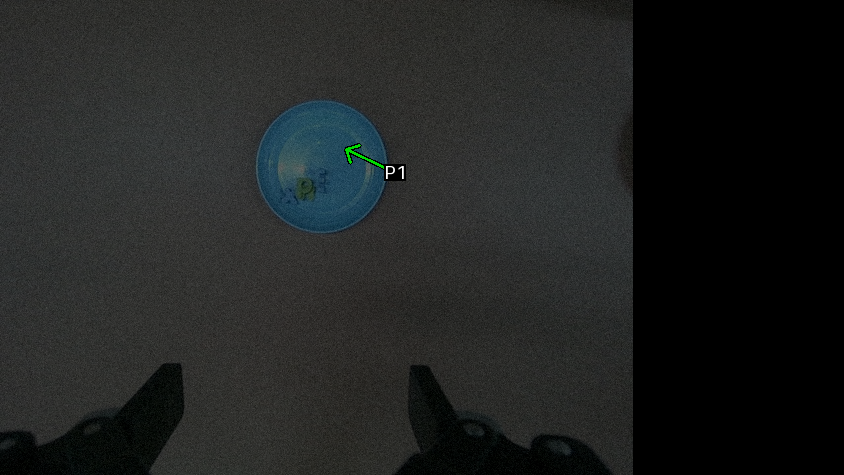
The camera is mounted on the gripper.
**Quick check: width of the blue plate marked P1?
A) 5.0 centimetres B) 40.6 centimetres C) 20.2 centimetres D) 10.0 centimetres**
C)

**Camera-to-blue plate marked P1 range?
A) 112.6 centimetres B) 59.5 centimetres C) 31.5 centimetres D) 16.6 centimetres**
B)

